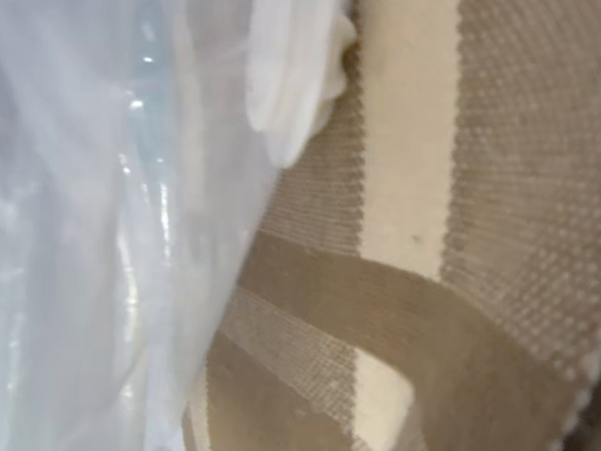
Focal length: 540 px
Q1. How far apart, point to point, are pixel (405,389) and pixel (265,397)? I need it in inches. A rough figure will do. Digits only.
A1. 4

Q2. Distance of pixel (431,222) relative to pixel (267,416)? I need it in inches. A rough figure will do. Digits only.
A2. 5

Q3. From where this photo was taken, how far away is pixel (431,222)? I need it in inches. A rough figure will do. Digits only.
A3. 5

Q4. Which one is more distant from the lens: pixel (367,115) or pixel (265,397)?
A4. pixel (265,397)

